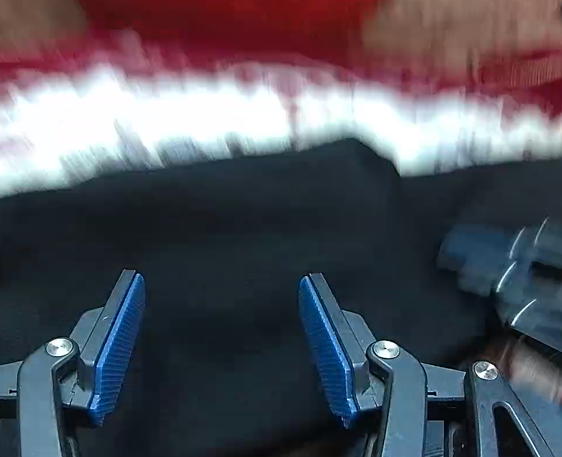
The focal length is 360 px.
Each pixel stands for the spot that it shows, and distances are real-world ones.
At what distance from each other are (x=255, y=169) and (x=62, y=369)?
130 mm

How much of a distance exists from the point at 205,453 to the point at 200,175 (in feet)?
0.399

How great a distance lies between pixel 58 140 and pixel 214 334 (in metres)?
0.160

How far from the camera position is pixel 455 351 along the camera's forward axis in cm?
15.8

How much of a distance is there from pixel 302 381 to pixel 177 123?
176 millimetres

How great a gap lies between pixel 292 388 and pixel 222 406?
27 mm

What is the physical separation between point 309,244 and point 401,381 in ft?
0.323

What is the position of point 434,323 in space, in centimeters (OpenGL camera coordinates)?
(7.8, -4.8, -16.4)

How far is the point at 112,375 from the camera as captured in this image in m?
0.075

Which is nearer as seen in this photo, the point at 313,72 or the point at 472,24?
the point at 313,72

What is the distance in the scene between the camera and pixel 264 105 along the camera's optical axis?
25.5cm

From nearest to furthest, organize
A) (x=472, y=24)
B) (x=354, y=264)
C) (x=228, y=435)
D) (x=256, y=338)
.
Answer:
(x=228, y=435) < (x=256, y=338) < (x=354, y=264) < (x=472, y=24)

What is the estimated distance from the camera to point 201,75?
10.63 inches

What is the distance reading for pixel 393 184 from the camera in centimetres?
20.2

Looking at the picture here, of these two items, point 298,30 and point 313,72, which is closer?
point 313,72

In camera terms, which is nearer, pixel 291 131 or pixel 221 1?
pixel 291 131

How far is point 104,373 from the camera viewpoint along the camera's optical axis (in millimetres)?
69

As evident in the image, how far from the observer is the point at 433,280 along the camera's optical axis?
0.180 metres

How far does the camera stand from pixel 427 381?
0.253 feet

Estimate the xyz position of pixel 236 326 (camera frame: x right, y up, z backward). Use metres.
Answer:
(-0.017, -0.039, -0.139)

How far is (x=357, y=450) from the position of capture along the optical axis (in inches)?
5.17

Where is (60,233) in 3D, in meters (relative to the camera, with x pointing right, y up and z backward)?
(-0.092, -0.004, -0.130)

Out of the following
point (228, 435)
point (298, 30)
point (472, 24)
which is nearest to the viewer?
point (228, 435)
